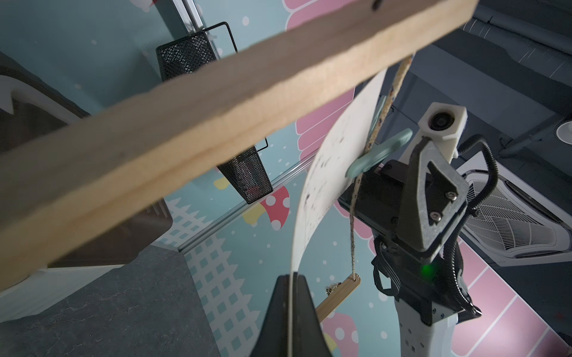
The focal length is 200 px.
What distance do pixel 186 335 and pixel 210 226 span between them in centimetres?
37.8

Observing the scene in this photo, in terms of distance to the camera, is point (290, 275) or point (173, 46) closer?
point (290, 275)

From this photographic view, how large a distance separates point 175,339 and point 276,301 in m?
0.63

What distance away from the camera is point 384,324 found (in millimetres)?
677

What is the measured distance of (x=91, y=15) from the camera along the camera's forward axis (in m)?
0.28

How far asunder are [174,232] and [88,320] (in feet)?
1.34

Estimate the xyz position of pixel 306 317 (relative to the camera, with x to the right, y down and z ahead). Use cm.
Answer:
(0.6, 4.6, 6.7)

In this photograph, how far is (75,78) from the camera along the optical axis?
0.31 meters

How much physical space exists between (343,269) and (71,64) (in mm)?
867

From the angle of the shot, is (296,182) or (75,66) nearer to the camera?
(75,66)

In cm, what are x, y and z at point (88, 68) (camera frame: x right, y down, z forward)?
(-31.1, -15.2, 30.9)

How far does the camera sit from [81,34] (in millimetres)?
282

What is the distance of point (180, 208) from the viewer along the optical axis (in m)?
0.68

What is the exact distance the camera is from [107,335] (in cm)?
36.6

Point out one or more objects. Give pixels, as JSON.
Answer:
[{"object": "sheet", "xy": [334, 166]}, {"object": "teal clothespin", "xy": [371, 154]}]

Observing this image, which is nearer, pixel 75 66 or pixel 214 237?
pixel 75 66

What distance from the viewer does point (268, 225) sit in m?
0.87

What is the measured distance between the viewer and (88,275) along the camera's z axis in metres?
0.27
